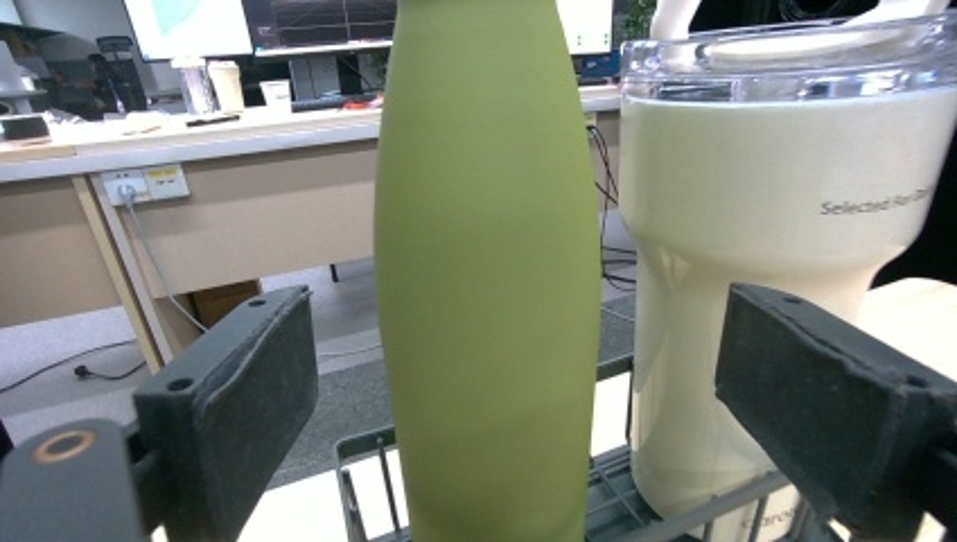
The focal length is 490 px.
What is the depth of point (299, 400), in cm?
9.1
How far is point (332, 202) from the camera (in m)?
1.376
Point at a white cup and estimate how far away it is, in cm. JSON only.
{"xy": [276, 95], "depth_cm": 129.7}
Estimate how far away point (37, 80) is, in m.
3.572
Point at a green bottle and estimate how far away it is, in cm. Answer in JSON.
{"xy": [486, 217], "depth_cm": 11.1}
